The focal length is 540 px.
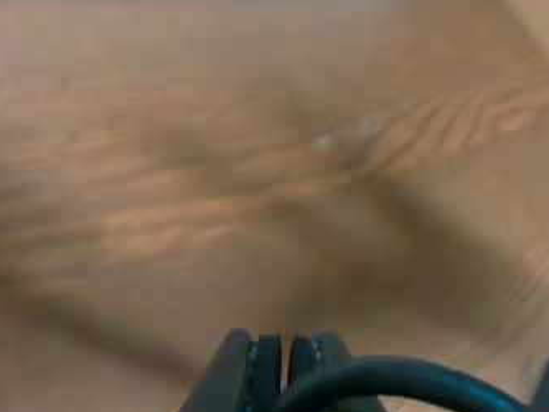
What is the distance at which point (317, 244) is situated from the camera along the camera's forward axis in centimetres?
37.5

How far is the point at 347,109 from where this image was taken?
46.7cm

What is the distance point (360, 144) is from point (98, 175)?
226 mm

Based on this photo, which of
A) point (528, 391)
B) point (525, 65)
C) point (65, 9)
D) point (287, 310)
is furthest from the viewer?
point (525, 65)

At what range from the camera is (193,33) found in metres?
0.415

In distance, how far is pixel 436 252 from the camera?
43.4 cm

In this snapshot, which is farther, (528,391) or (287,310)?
(528,391)

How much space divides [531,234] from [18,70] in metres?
0.463

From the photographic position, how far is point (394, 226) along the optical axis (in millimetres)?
424

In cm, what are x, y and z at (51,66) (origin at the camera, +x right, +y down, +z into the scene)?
(-14.0, -8.8, 33.6)

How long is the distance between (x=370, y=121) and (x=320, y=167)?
9.1cm

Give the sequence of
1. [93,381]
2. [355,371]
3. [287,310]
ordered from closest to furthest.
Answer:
1. [355,371]
2. [93,381]
3. [287,310]

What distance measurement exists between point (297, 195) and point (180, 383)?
15.9cm

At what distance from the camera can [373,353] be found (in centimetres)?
35.4

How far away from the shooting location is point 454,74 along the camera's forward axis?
23.64 inches

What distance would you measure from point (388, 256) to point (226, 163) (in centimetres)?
14.1

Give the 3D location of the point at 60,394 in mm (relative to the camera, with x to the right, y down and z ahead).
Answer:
(-99, 87, 254)

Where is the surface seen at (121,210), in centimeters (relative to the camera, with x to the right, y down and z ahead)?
(-8.9, 0.2, 31.3)

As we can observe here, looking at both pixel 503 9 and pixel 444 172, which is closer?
pixel 444 172

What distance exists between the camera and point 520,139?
0.602m

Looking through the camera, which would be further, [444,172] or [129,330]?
[444,172]

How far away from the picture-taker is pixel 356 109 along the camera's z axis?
1.559 feet

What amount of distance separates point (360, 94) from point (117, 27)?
0.221 metres
